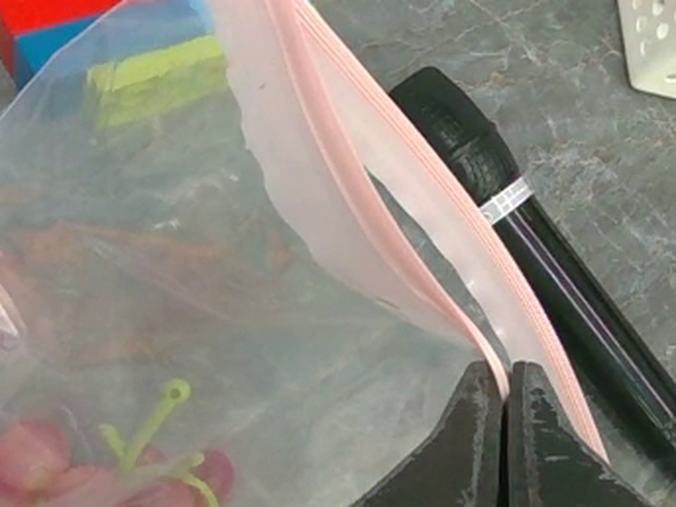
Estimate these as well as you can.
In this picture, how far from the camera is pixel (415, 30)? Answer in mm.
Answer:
roughly 416 mm
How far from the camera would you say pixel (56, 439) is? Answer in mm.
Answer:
roughly 295 mm
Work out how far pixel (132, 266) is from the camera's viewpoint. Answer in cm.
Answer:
roughly 29.7 cm
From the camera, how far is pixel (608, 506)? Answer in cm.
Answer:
roughly 8.1 cm
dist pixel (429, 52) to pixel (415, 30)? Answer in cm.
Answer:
roughly 1.3 cm
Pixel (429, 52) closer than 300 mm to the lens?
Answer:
no
